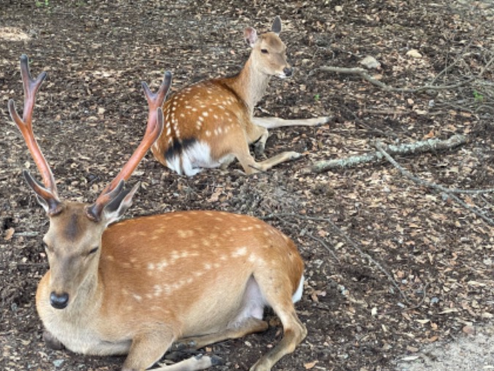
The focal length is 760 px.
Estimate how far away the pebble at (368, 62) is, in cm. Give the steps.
Endpoints: (363, 58), (379, 69)
Real size ≈ 20.6 cm
Apparent size = sqrt((379 - 363)^2 + (69 - 58)^2) = 19 px
Distance = focal length * real size / apparent size = 760 * 20.6 / 19 = 824.0 cm
